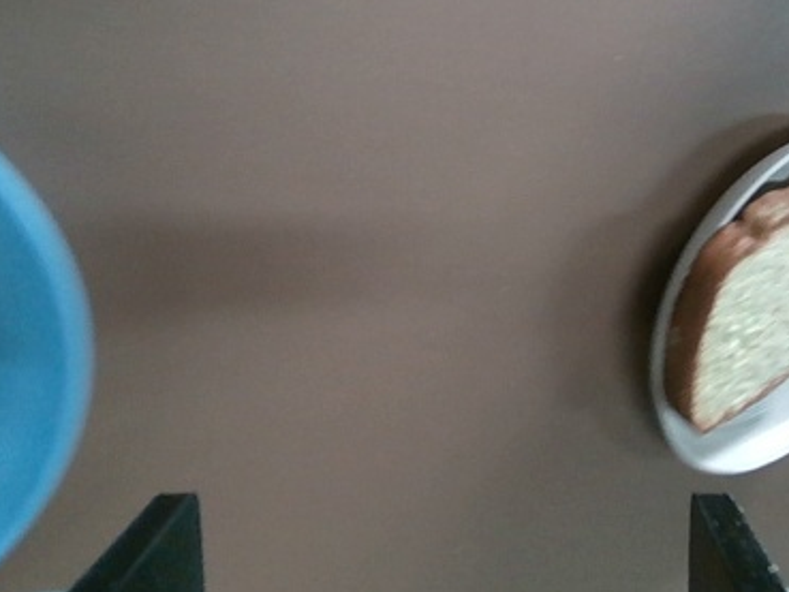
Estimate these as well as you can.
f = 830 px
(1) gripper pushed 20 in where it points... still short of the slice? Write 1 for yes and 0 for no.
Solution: 0
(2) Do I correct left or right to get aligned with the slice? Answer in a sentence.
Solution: I'd say right.
